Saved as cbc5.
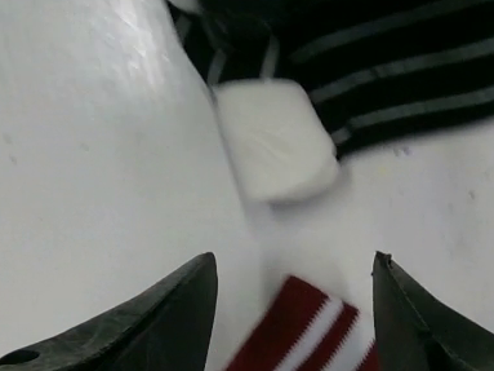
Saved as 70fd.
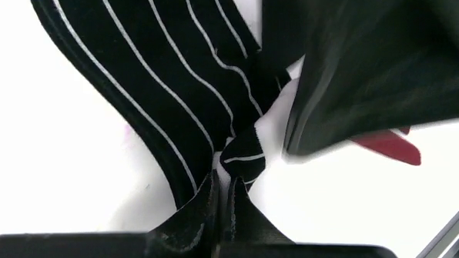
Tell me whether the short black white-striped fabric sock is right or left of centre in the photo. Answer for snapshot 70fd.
left
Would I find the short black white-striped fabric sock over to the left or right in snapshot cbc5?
right
